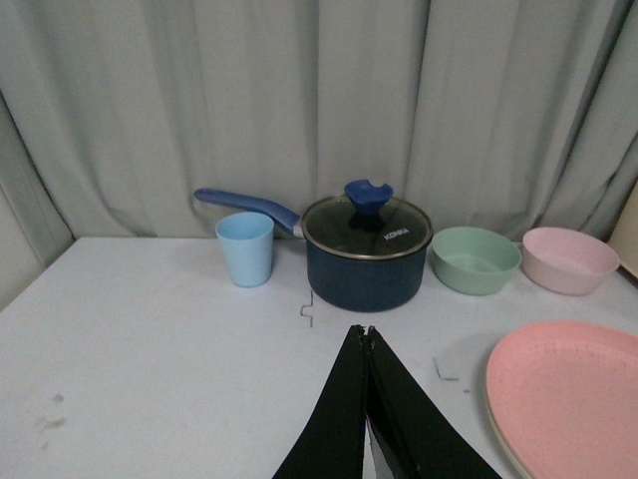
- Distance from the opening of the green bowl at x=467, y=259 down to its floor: 42 mm
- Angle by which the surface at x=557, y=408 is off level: 2°
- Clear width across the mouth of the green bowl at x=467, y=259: 107 mm
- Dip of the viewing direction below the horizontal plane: 32°
